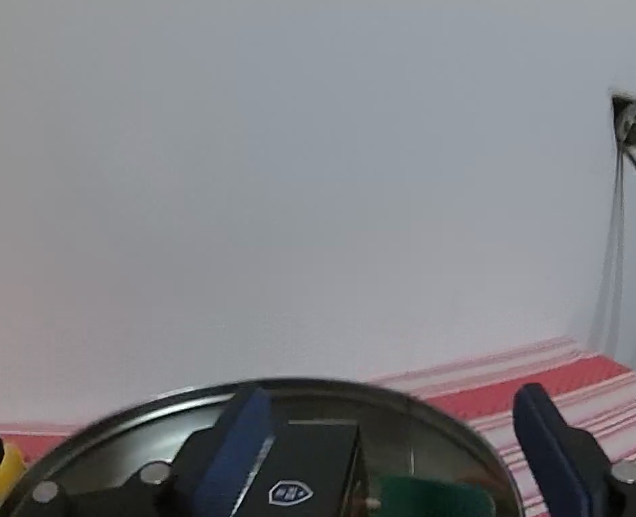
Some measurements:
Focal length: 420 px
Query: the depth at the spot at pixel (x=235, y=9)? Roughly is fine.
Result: roughly 13 in
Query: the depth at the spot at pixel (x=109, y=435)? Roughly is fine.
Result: roughly 9 in
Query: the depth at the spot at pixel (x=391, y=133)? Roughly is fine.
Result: roughly 15 in
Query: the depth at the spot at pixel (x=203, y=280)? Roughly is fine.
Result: roughly 14 in
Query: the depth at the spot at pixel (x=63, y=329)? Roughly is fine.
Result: roughly 14 in
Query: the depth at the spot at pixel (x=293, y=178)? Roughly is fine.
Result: roughly 14 in
